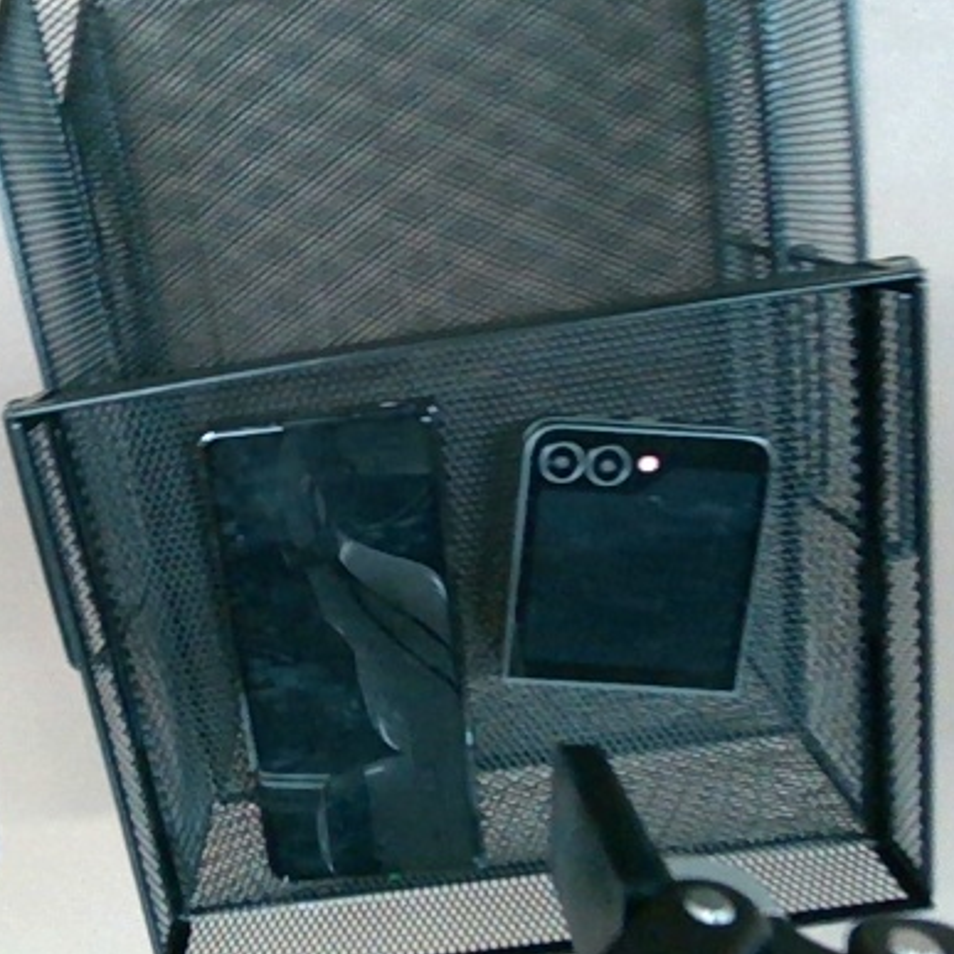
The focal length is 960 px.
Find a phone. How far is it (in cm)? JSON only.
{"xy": [637, 550], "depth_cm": 27.5}
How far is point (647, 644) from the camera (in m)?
0.283
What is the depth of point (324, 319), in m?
0.403
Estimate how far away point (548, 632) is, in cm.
28.4
